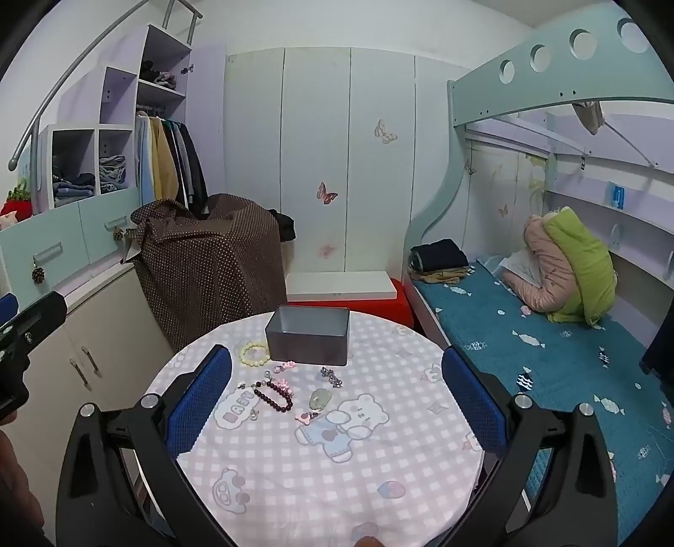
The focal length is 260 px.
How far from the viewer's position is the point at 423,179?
1443 mm

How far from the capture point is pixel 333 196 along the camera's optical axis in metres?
1.485

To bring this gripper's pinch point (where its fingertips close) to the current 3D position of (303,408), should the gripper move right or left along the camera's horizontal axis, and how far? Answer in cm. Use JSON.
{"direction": "left", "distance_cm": 5.0}

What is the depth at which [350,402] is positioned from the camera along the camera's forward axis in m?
0.364

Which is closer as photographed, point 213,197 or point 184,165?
point 184,165

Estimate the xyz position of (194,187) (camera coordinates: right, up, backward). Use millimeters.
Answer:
(-773, 475, -1212)

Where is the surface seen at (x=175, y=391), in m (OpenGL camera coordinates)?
(-0.055, -0.040, -0.069)

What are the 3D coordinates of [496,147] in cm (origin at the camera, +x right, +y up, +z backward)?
(104.9, 83.6, -133.1)

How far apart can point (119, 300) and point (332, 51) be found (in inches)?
65.77

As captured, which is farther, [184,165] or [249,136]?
[249,136]

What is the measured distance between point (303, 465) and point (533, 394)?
2.537ft

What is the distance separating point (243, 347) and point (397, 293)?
1129 mm

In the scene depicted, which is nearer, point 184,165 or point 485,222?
point 184,165

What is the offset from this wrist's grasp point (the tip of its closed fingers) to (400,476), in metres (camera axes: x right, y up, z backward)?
(0.076, -0.210, -0.110)

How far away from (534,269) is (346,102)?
140.4cm

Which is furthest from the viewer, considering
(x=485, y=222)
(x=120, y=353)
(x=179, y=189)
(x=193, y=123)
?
(x=485, y=222)

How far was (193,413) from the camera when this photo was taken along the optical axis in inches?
2.76

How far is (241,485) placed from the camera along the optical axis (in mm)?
222

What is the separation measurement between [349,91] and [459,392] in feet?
5.236

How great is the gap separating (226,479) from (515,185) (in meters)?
2.023

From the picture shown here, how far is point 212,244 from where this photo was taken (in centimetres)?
79.6

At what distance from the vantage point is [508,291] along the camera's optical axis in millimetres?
1252

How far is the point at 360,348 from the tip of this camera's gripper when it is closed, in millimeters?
379

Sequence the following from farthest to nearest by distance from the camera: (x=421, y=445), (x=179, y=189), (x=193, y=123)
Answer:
(x=193, y=123) → (x=179, y=189) → (x=421, y=445)

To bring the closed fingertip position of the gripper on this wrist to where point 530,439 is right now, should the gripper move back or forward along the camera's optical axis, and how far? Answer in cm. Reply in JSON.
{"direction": "back", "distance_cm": 8.5}

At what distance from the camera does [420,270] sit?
1383mm

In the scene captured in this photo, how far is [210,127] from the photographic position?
1221 millimetres
